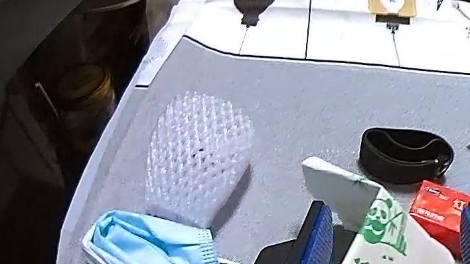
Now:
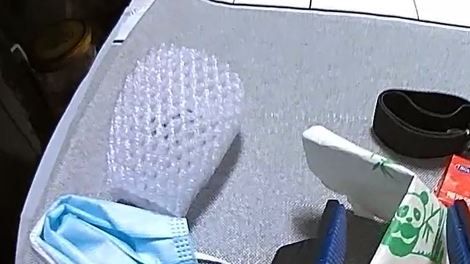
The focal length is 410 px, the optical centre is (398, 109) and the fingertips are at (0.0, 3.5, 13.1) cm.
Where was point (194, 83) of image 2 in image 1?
[214, 123]
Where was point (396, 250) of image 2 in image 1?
[368, 238]
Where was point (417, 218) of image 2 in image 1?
[384, 217]
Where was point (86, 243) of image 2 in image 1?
[130, 247]
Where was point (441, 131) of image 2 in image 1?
[415, 161]
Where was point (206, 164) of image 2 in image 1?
[225, 188]
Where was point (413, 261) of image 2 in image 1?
[382, 248]
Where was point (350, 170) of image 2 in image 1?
[339, 190]
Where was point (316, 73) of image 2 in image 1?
[311, 115]
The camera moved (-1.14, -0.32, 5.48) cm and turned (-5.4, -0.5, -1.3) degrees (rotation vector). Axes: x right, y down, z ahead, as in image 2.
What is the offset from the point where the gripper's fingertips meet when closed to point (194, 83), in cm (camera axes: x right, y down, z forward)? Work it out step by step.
Same point in image 1: (214, 123)
Lens distortion: too large to triangulate
Depth ≈ 18.4 cm
Right of the camera ≈ -10.1 cm
Down from the camera ≈ -1.3 cm
From the fingertips = (right, down, depth) − fingertips = (-10.1, -1.3, 18.4) − (0.0, 3.5, 13.1) = (-10.1, -4.8, 5.3) cm
Is that point where the fingertips would close? no
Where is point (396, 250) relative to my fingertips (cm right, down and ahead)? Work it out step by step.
Same point in image 1: (368, 238)
Lens distortion: small
With the camera's turn undone = (368, 238) rotated by (5.4, 0.5, 1.3) degrees = (370, 196)
Shift in y = 196 − 250 = -54 px
Pixels from centre = 196 − 109 = 87 px
Depth = (focal length × move down − pixels from centre × move ahead) / shift = (410 × (-0.32) − 87 × 5.48) / (-54) = (-131.2 − 476.76) / (-54) = -607.96 / (-54) = 11.3 cm
Right of the camera ≈ -0.1 cm
Down from the camera ≈ 4.1 cm
From the fingertips = (right, down, depth) − fingertips = (-0.1, 4.1, 11.3) − (0.0, 3.5, 13.1) = (-0.1, 0.6, -1.8) cm
Is that point where the fingertips would close? yes
